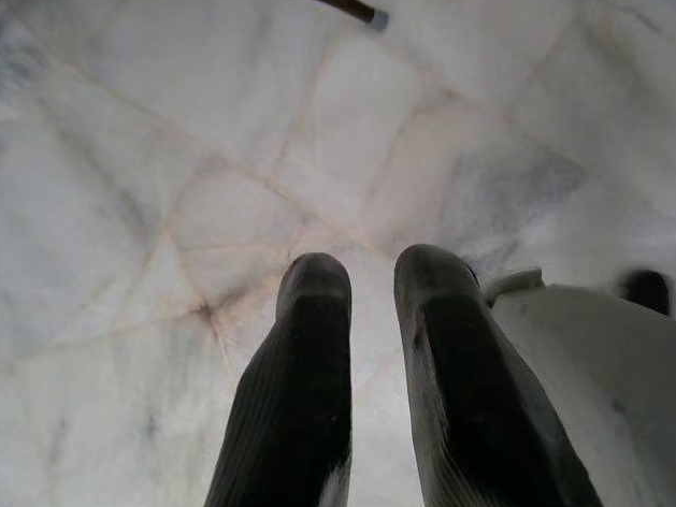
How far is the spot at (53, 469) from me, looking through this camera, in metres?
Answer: about 0.72 metres
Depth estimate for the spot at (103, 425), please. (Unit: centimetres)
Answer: about 71 centimetres
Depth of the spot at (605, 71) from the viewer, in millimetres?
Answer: about 606 millimetres
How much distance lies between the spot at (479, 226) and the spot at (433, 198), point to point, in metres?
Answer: about 0.08 metres
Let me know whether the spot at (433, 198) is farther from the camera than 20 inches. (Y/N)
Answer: Y
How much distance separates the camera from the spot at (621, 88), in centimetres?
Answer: about 60 centimetres
